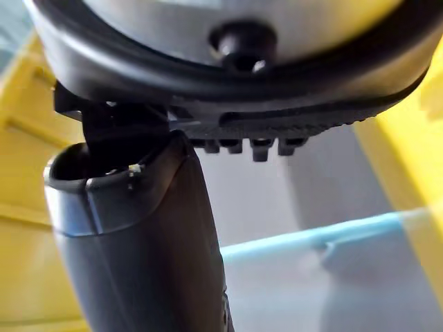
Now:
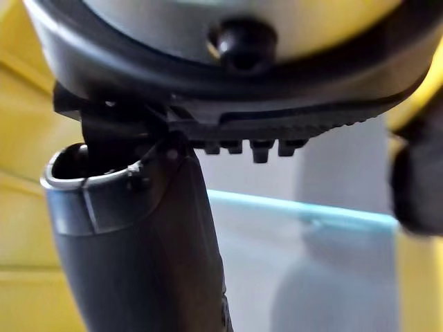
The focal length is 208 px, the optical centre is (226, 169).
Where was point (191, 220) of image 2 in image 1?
on the gripper
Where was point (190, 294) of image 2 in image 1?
on the gripper
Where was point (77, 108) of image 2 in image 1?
on the gripper
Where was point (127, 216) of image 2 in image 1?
on the gripper
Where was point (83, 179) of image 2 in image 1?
on the gripper
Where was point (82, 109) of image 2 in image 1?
on the gripper
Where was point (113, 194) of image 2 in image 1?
on the gripper
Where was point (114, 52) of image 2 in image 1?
on the gripper
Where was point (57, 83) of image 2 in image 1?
on the gripper
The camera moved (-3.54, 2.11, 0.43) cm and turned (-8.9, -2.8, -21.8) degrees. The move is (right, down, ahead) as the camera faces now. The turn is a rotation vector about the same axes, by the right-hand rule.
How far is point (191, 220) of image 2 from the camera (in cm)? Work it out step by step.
In image 1: it moves with the camera, so can't triangulate
Estimated depth ≈ 7.5 cm
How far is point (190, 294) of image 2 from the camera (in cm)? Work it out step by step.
In image 1: it moves with the camera, so can't triangulate
Estimated depth ≈ 7.4 cm
